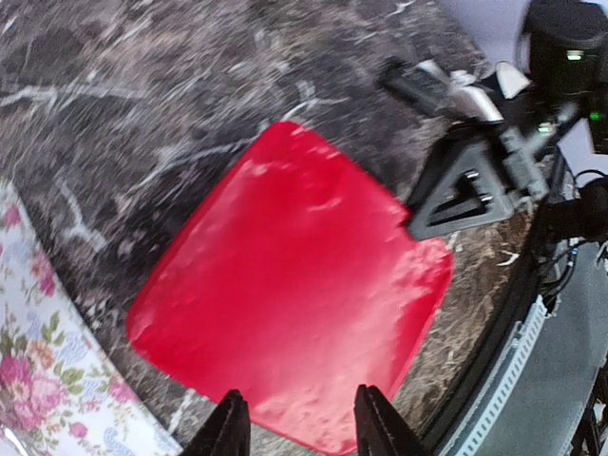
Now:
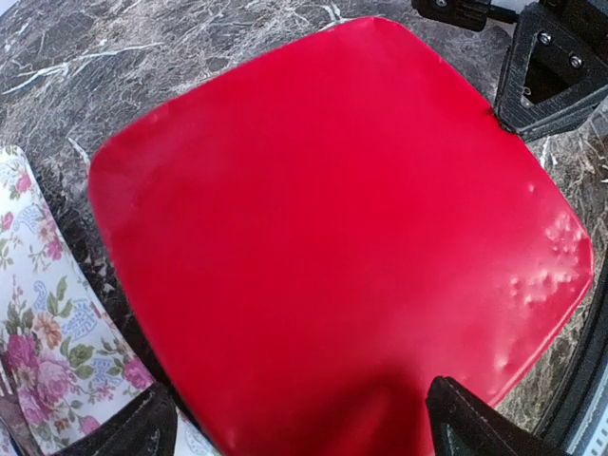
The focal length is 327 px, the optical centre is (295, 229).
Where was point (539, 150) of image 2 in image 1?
[446, 240]
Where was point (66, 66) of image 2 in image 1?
[52, 94]
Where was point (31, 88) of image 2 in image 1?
[16, 109]
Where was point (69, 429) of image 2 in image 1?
[60, 433]
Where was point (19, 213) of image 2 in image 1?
[9, 246]
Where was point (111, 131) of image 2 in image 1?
[98, 183]
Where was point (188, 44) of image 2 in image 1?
[174, 103]
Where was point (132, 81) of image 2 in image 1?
[119, 133]
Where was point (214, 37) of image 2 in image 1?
[197, 101]
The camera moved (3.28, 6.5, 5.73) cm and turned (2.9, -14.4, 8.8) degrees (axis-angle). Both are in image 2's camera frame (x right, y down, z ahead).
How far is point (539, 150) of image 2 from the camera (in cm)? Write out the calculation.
Same point in image 1: (446, 240)
Lens distortion: too large to triangulate
Depth ≈ 22.8 cm
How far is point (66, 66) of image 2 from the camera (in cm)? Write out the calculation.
Same point in image 1: (52, 94)
Lens distortion: too large to triangulate
Depth ≈ 21.1 cm
